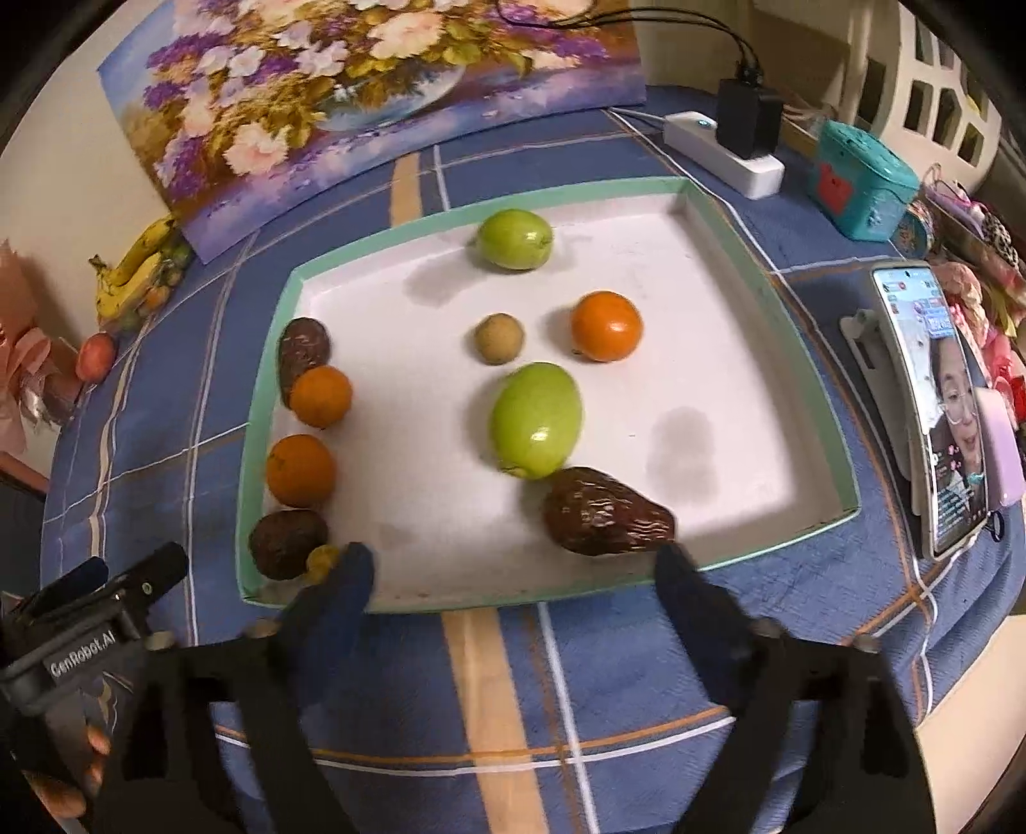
- Give the depth of the big green oval fruit at (539, 412) relative to the camera. Answer in cm. Return JSON.
- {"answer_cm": 15.1}
- Tell me if the big green oval fruit at (539, 412) would slide into a 2 centimetres opening without touching the sides. Return JSON.
- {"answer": false}
- How wide must the gripper open to fit around the dark wrinkled fruit at (593, 514) (cm)? Return JSON.
- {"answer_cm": 2.9}
